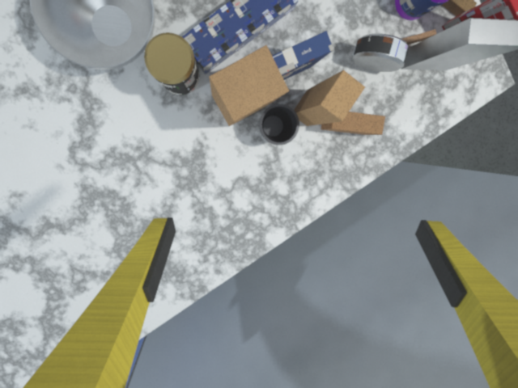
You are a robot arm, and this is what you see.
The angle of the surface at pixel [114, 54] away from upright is 49 deg.
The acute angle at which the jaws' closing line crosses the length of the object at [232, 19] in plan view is 36 deg.
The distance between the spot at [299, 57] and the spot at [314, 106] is 75 mm.
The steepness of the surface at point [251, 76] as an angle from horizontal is 0 deg.
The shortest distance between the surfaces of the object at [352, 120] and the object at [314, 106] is 11 mm.
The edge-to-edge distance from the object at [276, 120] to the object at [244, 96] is 4 mm.
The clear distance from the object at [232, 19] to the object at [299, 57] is 50 mm.
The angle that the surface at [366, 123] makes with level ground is 0 deg.
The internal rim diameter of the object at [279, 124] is 58 mm.
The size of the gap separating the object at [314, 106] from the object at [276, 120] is 6 mm.
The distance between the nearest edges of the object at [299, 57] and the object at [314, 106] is 32 mm.
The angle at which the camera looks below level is 78 deg.
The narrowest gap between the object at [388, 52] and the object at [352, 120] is 81 mm.
